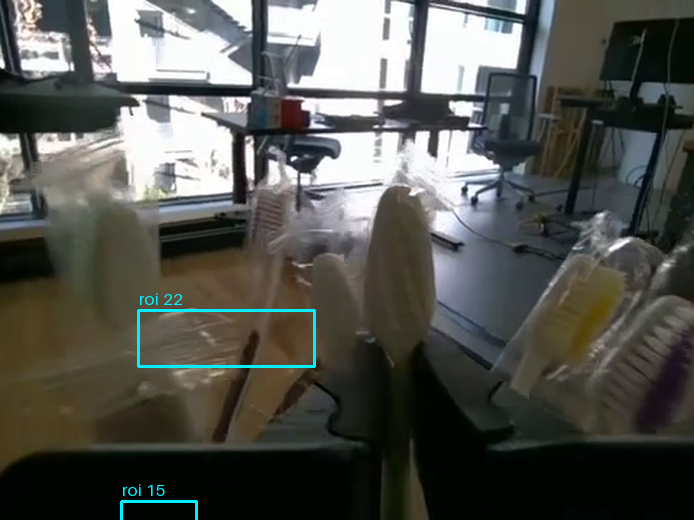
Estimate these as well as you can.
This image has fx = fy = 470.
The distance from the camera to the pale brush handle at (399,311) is 0.09 m.
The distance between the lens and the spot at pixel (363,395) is 0.07 m.
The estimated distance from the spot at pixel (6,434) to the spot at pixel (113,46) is 3.39 m.
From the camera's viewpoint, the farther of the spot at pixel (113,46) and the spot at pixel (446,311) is the spot at pixel (113,46).
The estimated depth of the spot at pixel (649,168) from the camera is 2.88 m.
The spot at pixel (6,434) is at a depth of 0.28 m.
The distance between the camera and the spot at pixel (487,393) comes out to 0.07 m.
